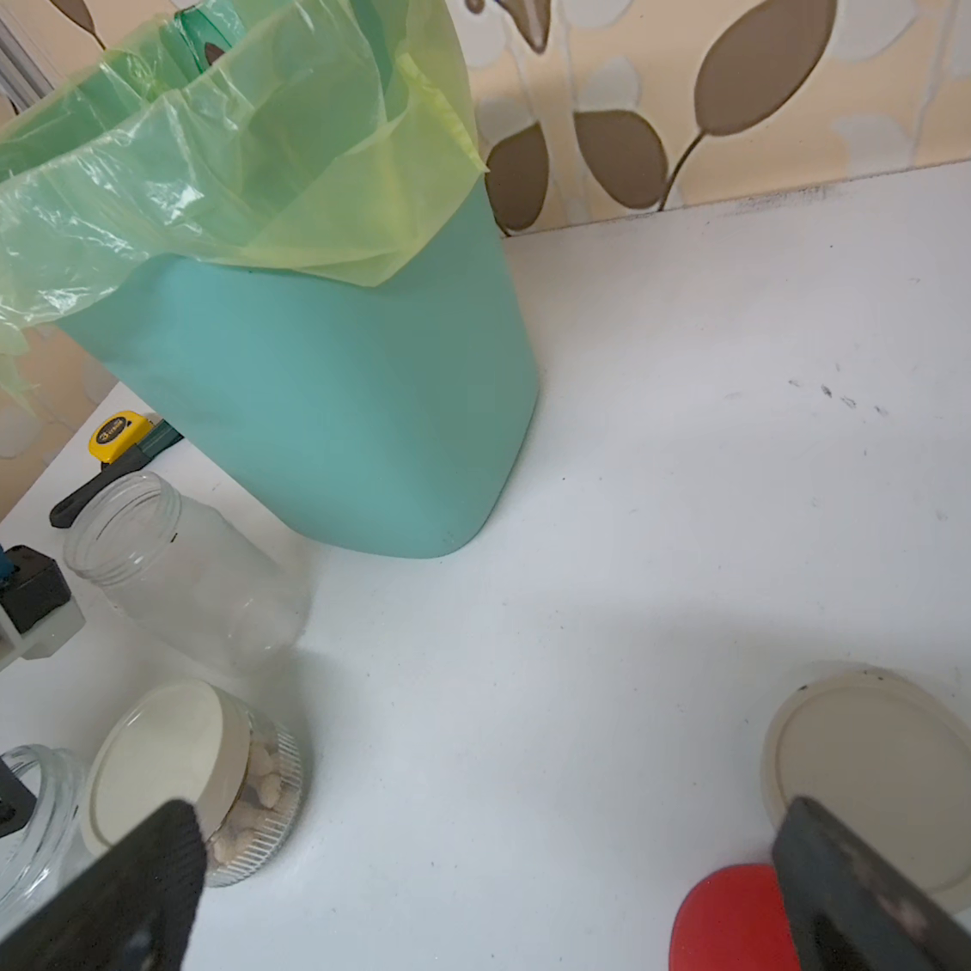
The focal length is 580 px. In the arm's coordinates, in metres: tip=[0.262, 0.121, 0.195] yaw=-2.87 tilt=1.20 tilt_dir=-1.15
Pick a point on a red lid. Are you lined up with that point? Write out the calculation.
Red lid: at (734, 964)
Where the gripper would land, going straight down: (653, 954)
Gap right in the image: about 0.030 m
Gap up in the image: about -0.005 m
Image right, in the arm's axes = (cos(yaw), sin(yaw)) = (cos(-2.87), sin(-2.87)) = (-0.963, -0.268)
Image up, in the arm's axes = (-sin(yaw), cos(yaw)) = (0.268, -0.963)
Move = gap right * image right + gap up * image up = 0.030 * (-0.963, -0.268) + (-0.005) * (0.268, -0.963) = (-0.030, -0.003) m
Target = tip + move = (0.262, 0.121) + (-0.030, -0.003) = (0.232, 0.118) m
Distance to move = sqrt((-0.030)^2 + (-0.003)^2) = 0.030 m
Lined up (within 0.02 m)? 0.030 >= 0.02, so no
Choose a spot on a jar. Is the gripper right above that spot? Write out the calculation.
Jar: at (155, 546)
Where the gripper would land, going straight down: (653, 954)
Gap right in the image: about -0.211 m
Gap up in the image: about 0.158 m
Image right, in the arm's axes = (cos(yaw), sin(yaw)) = (cos(-2.87), sin(-2.87)) = (-0.963, -0.268)
Image up, in the arm's axes = (-sin(yaw), cos(yaw)) = (0.268, -0.963)
Move = gap right * image right + gap up * image up = -0.211 * (-0.963, -0.268) + 0.158 * (0.268, -0.963) = (0.246, -0.096) m
Target = tip + move = (0.262, 0.121) + (0.246, -0.096) = (0.508, 0.025) m
Distance to move = sqrt(0.246^2 + (-0.096)^2) = 0.264 m
Lined up (within 0.02 m)? 0.264 >= 0.02, so no
